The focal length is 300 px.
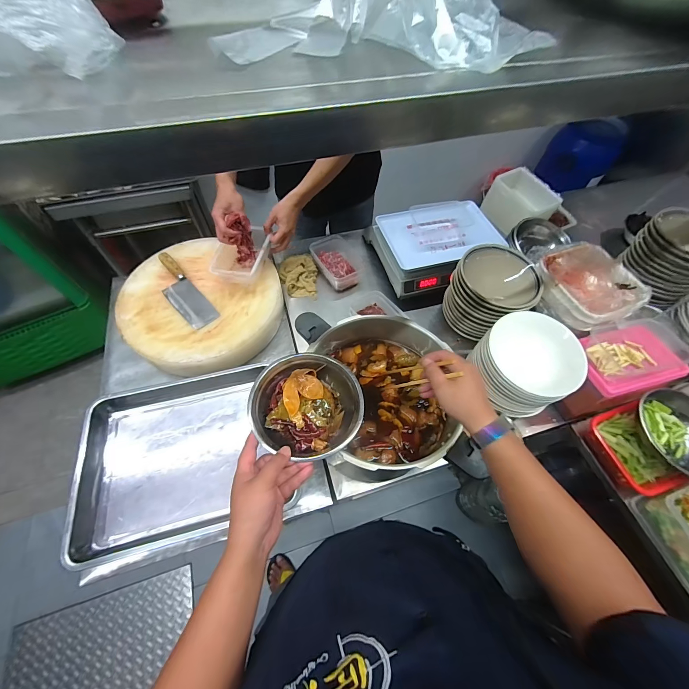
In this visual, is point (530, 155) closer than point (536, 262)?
No

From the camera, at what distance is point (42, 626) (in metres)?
1.046

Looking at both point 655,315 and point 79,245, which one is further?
point 79,245

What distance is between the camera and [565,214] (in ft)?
3.463

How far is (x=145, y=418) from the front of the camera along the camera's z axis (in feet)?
2.443

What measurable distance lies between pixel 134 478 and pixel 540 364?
943mm

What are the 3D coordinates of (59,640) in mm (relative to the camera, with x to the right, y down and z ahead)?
(-966, 1003, 1031)

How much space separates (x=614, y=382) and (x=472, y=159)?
2.192 metres

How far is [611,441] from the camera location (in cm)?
64.9

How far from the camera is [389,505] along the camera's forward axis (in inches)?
53.32

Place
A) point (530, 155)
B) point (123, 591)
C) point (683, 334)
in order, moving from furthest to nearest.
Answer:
point (530, 155), point (123, 591), point (683, 334)

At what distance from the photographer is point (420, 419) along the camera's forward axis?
0.634 metres

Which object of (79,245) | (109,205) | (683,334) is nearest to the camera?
(683,334)

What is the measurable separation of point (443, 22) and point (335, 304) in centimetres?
74.8

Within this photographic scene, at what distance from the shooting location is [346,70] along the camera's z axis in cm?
23.4

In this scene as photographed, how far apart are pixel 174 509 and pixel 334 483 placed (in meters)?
0.337

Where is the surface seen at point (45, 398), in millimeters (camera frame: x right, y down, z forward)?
(-1540, 277, 1568)

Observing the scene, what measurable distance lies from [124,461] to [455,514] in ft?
4.226

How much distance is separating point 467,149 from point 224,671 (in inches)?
111.05

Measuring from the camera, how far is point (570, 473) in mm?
815

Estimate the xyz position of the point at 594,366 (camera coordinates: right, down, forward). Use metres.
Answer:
(0.527, 0.046, 0.641)

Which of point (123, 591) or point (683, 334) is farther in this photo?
point (123, 591)

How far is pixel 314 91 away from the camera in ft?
0.805
